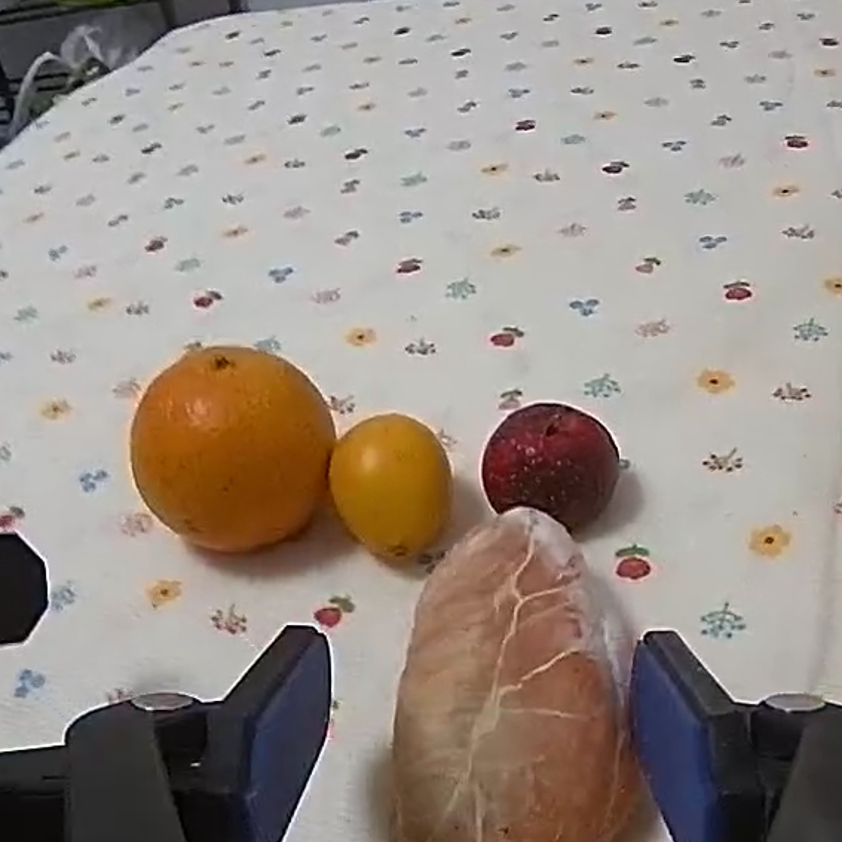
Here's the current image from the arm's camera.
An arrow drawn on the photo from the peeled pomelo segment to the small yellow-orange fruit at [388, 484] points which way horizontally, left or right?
left
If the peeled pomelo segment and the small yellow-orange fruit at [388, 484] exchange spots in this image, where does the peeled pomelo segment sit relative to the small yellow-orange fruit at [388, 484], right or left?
left
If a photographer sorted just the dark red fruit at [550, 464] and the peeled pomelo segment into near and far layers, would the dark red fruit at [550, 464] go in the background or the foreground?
the background
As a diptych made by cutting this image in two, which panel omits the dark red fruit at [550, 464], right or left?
left
